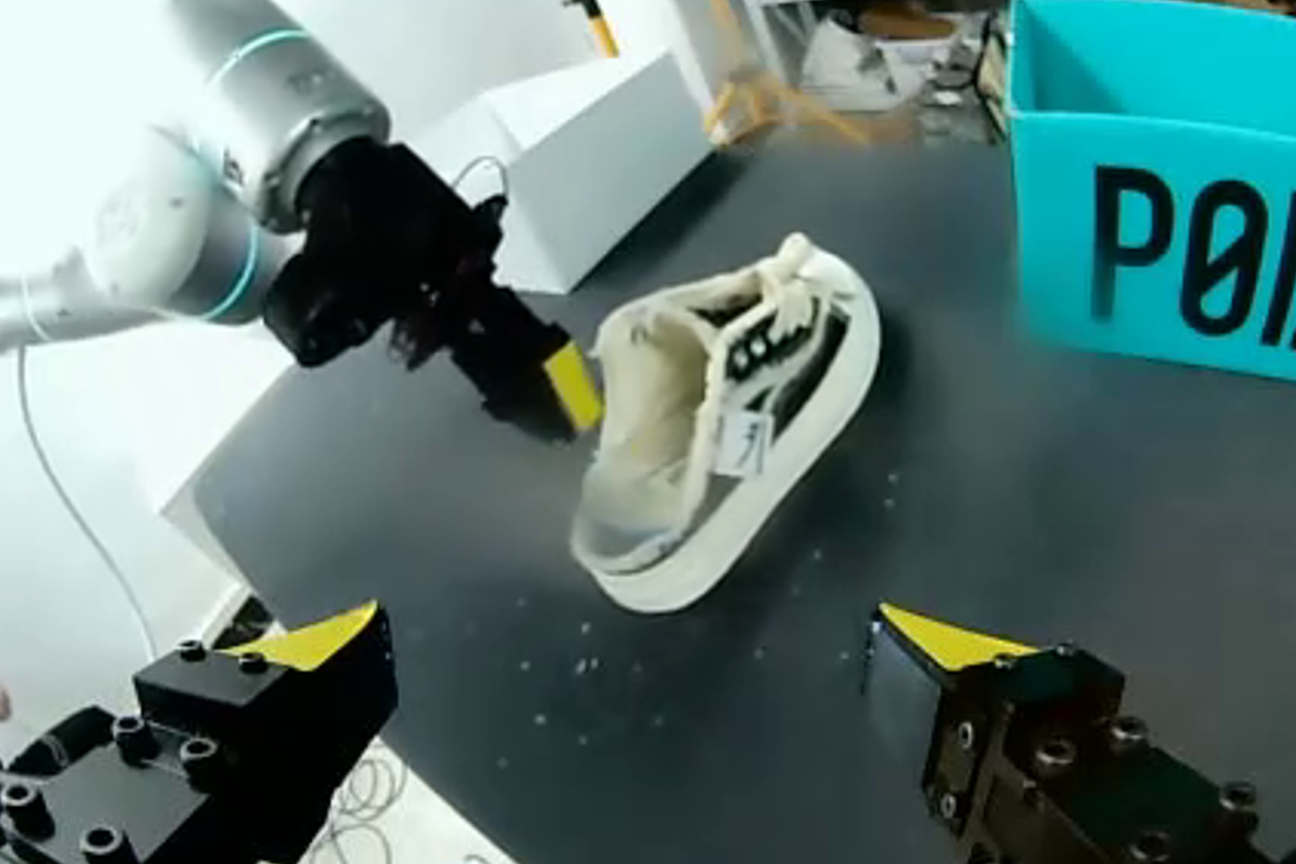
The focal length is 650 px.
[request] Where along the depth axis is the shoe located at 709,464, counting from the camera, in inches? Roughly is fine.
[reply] 12 in
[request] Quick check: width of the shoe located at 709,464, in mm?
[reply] 137 mm
